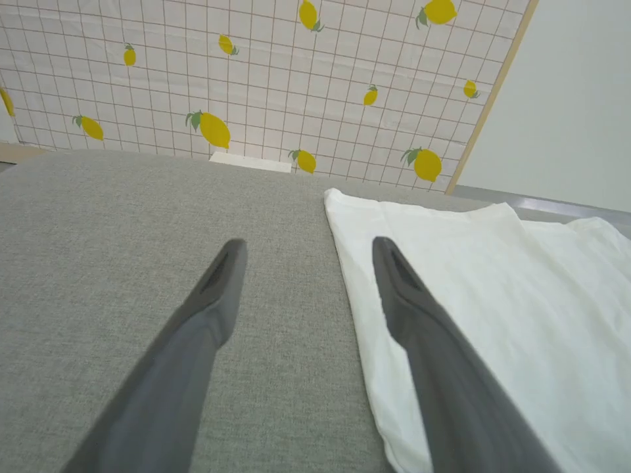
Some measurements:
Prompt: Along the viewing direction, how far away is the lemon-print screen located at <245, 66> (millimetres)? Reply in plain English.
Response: Roughly 761 millimetres from the viewpoint.

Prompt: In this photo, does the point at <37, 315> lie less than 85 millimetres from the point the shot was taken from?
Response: no

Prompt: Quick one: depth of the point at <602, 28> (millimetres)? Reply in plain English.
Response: Somewhere near 840 millimetres.

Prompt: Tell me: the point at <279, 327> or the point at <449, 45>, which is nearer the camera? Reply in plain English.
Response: The point at <279, 327> is nearer the lens.

